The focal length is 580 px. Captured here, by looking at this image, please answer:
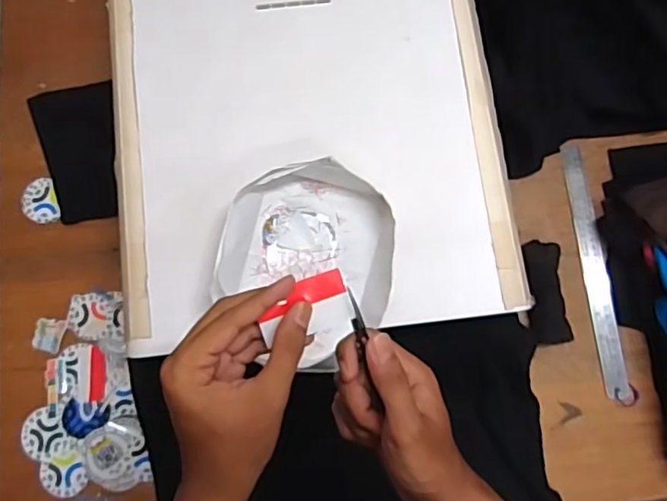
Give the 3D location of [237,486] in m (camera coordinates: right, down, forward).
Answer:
(-0.060, 0.145, 0.366)

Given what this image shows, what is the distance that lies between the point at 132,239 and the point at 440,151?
329 millimetres

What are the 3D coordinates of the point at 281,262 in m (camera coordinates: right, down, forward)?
(-0.051, 0.011, 0.574)

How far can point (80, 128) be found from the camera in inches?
30.49

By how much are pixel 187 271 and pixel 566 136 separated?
1.683 ft

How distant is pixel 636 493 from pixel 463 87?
521mm

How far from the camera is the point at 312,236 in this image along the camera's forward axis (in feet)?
1.890

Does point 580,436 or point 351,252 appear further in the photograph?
point 580,436

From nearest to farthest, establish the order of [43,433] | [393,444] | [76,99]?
[393,444] < [43,433] < [76,99]

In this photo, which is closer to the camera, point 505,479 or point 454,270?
point 454,270

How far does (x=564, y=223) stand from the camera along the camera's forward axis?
765 mm

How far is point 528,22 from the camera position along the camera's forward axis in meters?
0.689

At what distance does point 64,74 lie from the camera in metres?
0.791

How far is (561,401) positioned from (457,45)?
443mm

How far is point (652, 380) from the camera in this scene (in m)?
0.726

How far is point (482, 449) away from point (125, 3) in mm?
652

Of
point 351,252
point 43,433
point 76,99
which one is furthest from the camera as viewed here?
point 76,99

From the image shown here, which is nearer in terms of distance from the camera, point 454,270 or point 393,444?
point 393,444

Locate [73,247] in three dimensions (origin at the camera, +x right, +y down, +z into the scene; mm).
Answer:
(-336, -5, 745)

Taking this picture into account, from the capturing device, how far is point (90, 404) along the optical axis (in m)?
0.700

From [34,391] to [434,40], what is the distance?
0.622 meters

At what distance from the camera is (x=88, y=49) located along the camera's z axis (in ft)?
2.628

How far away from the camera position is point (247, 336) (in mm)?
400
